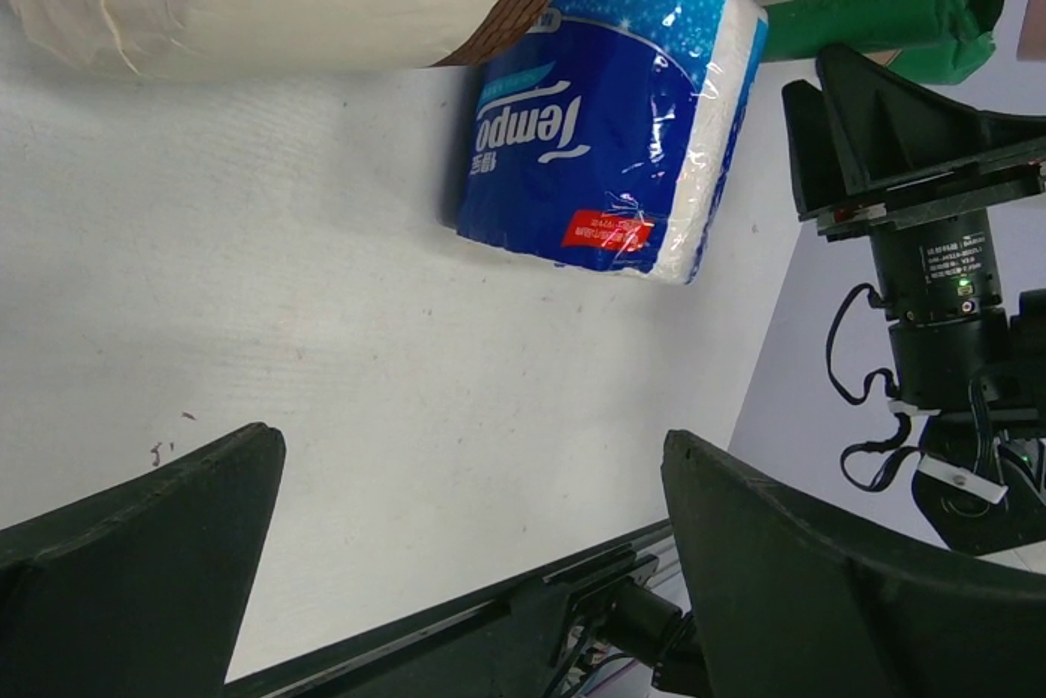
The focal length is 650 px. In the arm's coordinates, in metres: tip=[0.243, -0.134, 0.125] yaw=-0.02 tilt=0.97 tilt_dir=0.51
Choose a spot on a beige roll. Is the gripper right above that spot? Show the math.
Beige roll: pixel (127, 38)
Where the gripper would land: (199, 318)
Error right in the picture ≈ -0.035 m
Error up in the picture ≈ 0.083 m
Picture right, in the arm's axes = (cos(yaw), sin(yaw)) = (cos(-0.02), sin(-0.02)) = (1.000, -0.020)
Picture up, in the arm's axes = (-sin(yaw), cos(yaw)) = (0.020, 1.000)
Move = error right * picture right + error up * picture up = -0.035 * (1.000, -0.020) + 0.083 * (0.020, 1.000) = (-0.033, 0.084) m
New position = tip + move = (0.243, -0.134) + (-0.033, 0.084) = (0.210, -0.050) m
Distance to move = sqrt((-0.033)^2 + 0.084^2) = 0.090 m
Lined up (within 0.02 m)? 0.090 >= 0.02, so no
